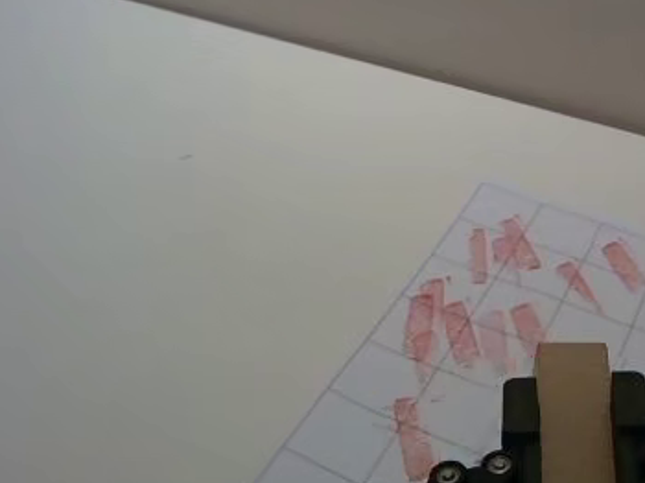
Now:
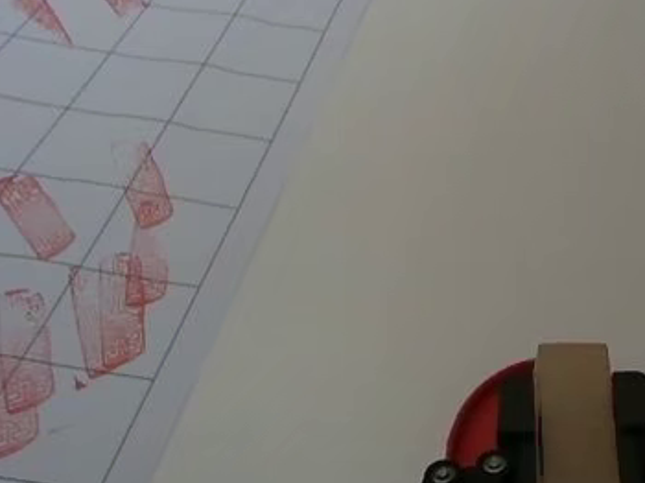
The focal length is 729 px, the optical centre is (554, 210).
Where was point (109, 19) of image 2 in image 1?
[624, 294]
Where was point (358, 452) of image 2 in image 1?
out of view
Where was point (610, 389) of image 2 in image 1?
on the gripper
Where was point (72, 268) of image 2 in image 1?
out of view
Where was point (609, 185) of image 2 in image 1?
out of view
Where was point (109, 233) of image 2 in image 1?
out of view
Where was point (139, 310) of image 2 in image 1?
out of view
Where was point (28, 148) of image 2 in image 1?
hidden
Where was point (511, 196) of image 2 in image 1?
out of view
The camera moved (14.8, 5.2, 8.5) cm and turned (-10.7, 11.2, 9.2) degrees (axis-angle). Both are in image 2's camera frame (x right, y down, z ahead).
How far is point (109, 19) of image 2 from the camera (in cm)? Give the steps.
Same point in image 1: (624, 294)
Lens distortion: small
Corrected for the turn = (624, 294) rotated by (10.7, -11.2, -9.2) degrees = (483, 157)
Disparity in x = 483 - 109 = 374 px
Pixels from centre = 483 - 554 = -71 px
Depth = (focal length * move right - pixels from centre * move ahead) / disparity = (729 * 14.8 - (-71) * 8.5) / 374 = (10789.2 - (-603.5)) / 374 = 11392.7 / 374 = 30.5 cm
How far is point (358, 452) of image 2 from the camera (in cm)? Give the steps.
Same point in image 1: out of view, so can't triangulate
Depth ≈ 21.4 cm
